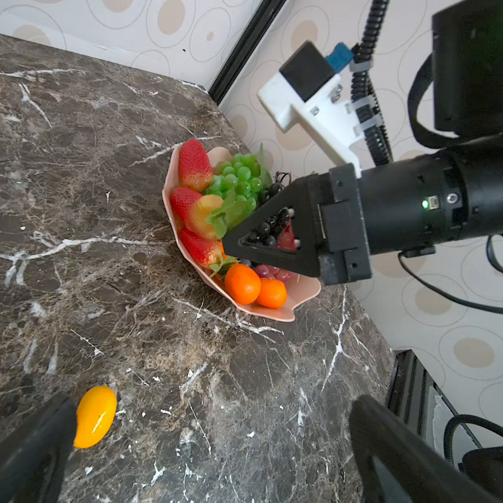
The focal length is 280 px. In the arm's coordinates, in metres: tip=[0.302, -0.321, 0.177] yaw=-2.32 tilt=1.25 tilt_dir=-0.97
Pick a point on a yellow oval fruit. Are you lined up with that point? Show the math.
Yellow oval fruit: at (96, 416)
Going straight down, the gripper lands at: (77, 469)
Gap right in the picture ≈ 0.000 m
Gap up in the picture ≈ 0.027 m
Picture right, in the arm's axes = (cos(yaw), sin(yaw)) = (cos(-2.32), sin(-2.32)) = (-0.681, -0.732)
Picture up, in the arm's axes = (-sin(yaw), cos(yaw)) = (0.732, -0.681)
Move = gap right × picture right + gap up × picture up = 0.000 × (-0.681, -0.732) + 0.027 × (0.732, -0.681) = (0.020, -0.018) m
Target = tip + move = (0.302, -0.321) + (0.020, -0.018) = (0.322, -0.339) m
Distance to move = √(0.020² + (-0.018)²) = 0.027 m
Lined up (within 0.02 m)? 0.027 ≥ 0.02, so no
